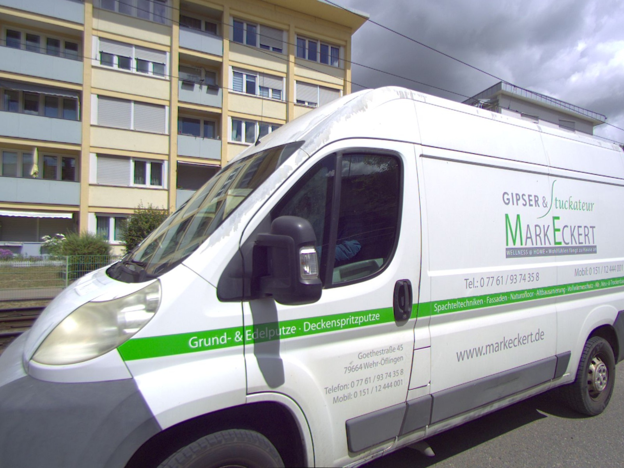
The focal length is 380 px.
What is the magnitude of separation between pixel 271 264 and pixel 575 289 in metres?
2.60

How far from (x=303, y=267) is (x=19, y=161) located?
66.6ft

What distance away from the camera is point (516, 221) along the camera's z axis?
276 cm

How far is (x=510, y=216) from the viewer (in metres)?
2.73

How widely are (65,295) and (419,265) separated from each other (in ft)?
35.9

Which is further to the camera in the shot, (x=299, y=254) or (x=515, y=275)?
(x=515, y=275)

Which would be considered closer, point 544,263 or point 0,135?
point 544,263

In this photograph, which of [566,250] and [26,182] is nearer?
[566,250]

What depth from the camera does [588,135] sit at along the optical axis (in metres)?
3.59

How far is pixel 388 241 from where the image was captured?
7.05 ft

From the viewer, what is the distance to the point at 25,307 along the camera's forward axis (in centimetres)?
869

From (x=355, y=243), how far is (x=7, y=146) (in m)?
20.7

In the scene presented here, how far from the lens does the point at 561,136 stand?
3.30m

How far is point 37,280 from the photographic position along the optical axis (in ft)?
40.4

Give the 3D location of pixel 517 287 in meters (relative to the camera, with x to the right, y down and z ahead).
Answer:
(1.47, 0.37, 2.73)

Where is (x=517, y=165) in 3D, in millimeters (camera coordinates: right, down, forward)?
(1525, -487, 2835)

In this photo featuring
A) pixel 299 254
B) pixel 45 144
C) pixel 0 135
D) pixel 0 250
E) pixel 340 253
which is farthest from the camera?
pixel 45 144

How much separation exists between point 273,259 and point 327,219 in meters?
1.63

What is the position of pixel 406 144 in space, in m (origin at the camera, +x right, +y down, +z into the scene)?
(0.62, -0.56, 2.51)

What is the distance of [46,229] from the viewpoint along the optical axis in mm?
17682

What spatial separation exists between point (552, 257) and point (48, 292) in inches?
458

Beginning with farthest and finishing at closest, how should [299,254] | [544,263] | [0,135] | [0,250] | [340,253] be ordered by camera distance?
[0,135], [0,250], [544,263], [299,254], [340,253]

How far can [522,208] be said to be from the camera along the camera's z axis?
2807 millimetres
